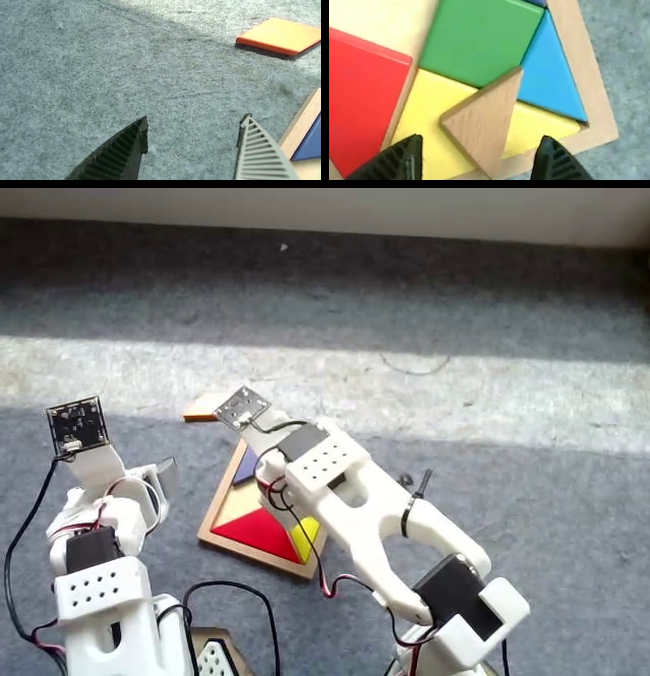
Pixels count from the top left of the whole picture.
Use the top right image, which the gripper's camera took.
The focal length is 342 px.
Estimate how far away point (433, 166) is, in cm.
14.1
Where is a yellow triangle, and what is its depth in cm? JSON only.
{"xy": [423, 118], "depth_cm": 13.3}
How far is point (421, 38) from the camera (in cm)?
13.0
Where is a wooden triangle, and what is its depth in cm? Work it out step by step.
Location: (484, 121)
Opposite edges: (447, 110), (510, 125)
Size in the image = sqrt((510 - 447)**2 + (125 - 110)**2) = 65 px
Physical size ~ 2.3 cm
Depth = focal length * physical size / size in the image = 342 * 2.3 / 65 = 12.1 cm
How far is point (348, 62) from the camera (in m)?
0.125
